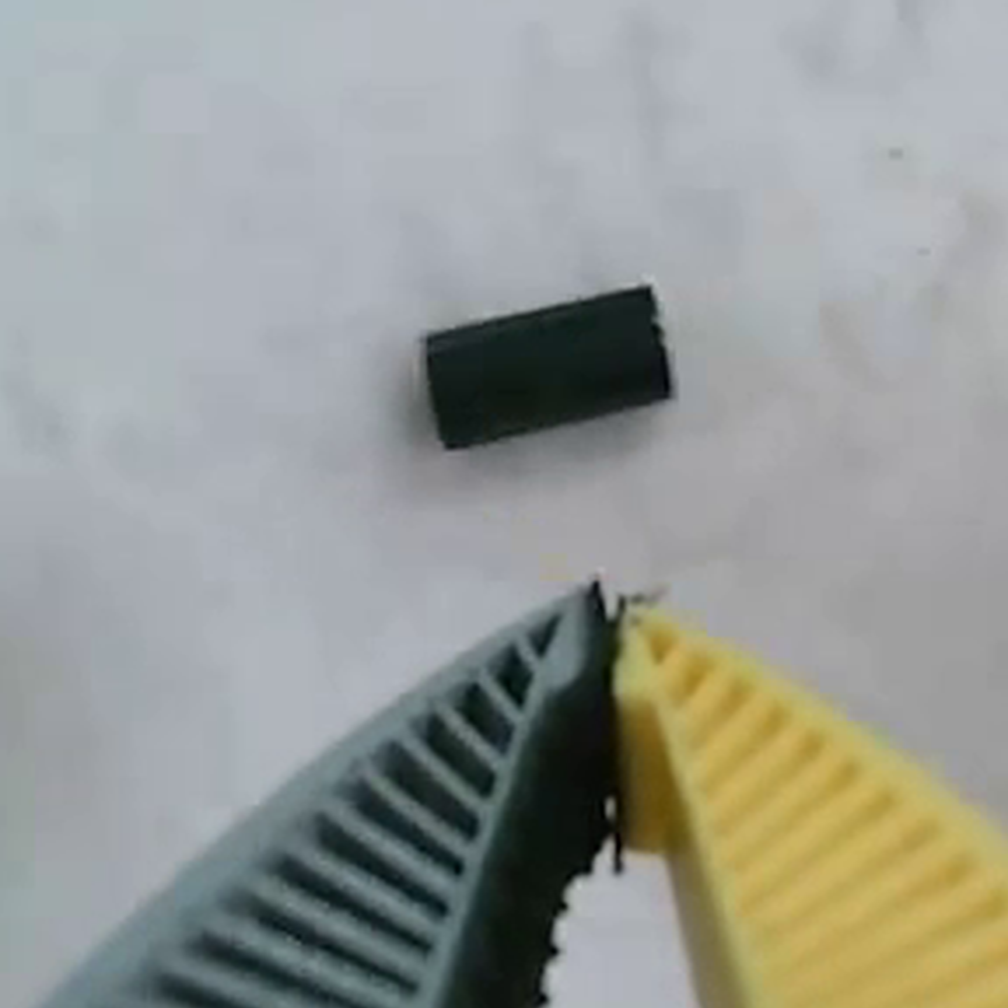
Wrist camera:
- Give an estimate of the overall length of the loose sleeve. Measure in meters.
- 0.039 m.
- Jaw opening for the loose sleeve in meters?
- 0.020 m.
